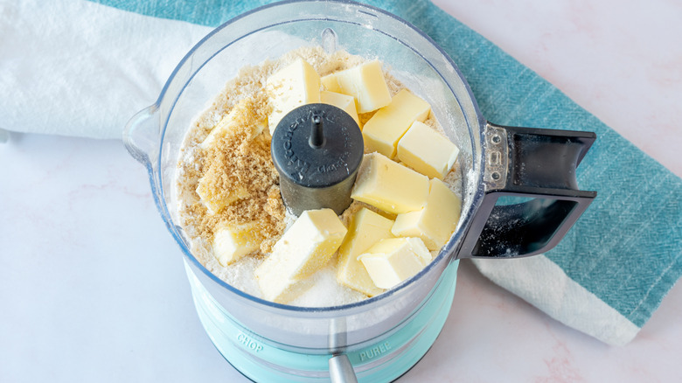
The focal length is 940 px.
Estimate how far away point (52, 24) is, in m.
0.54
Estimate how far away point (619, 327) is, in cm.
49.0
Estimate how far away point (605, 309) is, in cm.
49.2
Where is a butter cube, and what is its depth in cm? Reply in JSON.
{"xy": [300, 254], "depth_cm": 41.0}
